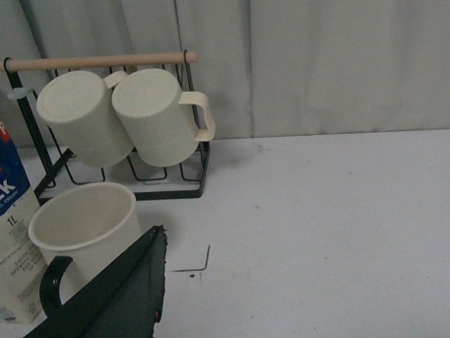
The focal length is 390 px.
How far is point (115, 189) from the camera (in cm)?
40.0
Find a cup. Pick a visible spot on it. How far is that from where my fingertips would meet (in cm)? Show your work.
Where the fingertips would meet: at (308, 227), depth ≈ 10.0 cm
Cup: at (150, 101), depth ≈ 43.0 cm
Forward = object depth − fingertip depth = 43.0 − 10.0 = 33.0 cm
Right of the fingertips ≈ -14.8 cm
Down from the fingertips ≈ -6.5 cm
Total distance = √(forward² + right² + down²) = √(33.0² + (-14.8)² + (-6.5)²) = 36.7 cm
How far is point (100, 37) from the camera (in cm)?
54.1
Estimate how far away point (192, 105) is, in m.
0.49
